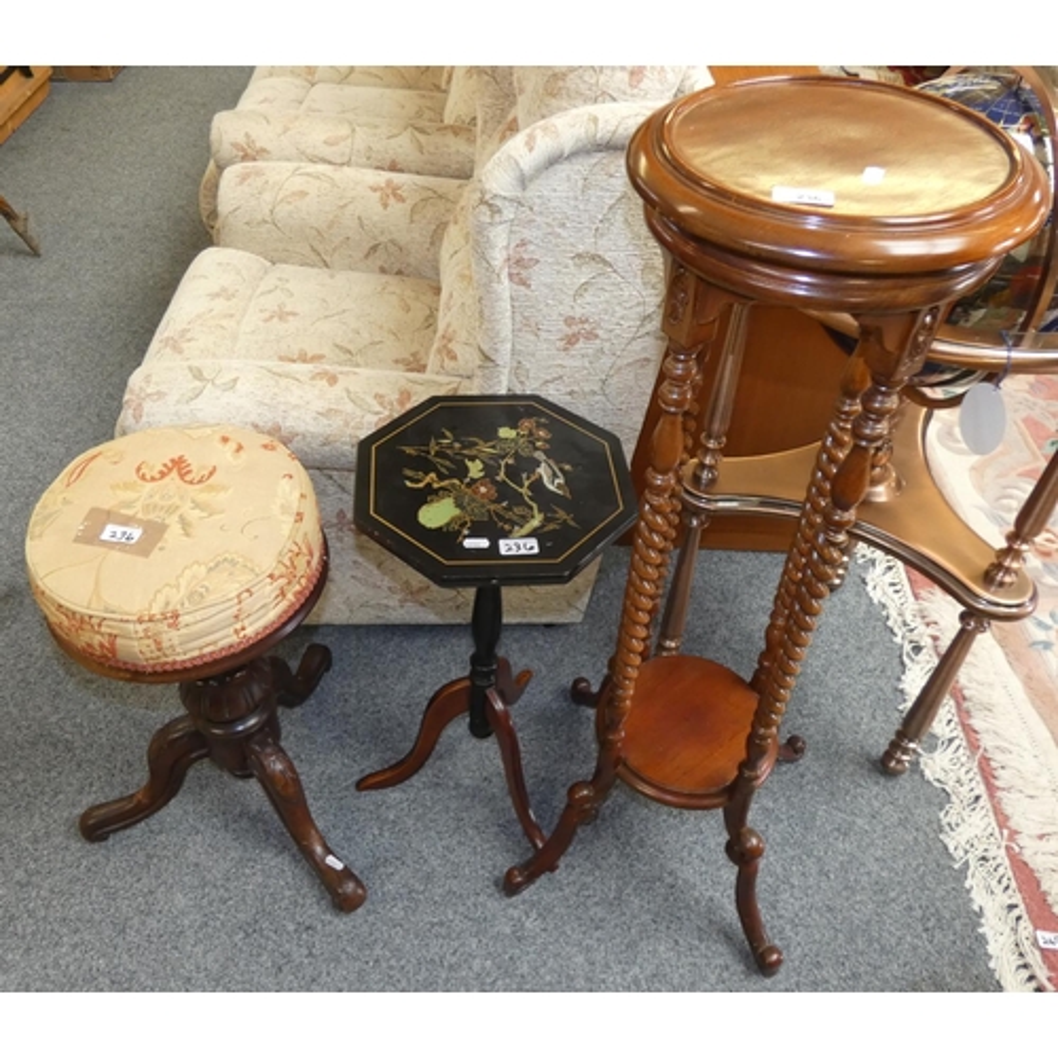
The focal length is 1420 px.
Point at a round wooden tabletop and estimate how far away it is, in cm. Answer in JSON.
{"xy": [832, 187], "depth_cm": 122.7}
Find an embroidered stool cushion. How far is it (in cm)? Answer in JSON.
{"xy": [174, 546], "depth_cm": 154.6}
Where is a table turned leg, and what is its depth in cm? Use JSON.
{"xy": [813, 582], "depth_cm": 143.7}
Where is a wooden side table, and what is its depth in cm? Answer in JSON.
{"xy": [489, 536], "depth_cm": 152.7}
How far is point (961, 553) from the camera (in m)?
1.82
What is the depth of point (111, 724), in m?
1.98
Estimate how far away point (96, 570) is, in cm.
152.2
